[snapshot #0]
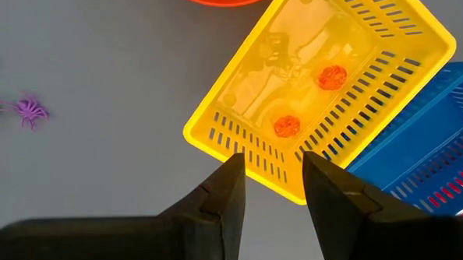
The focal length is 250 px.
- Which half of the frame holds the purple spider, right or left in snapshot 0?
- Left.
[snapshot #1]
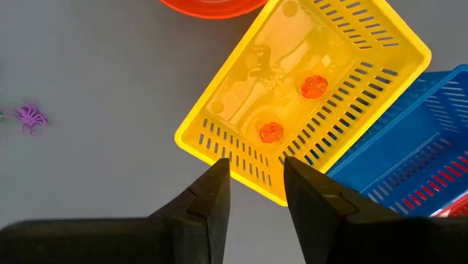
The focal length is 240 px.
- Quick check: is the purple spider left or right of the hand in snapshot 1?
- Left.
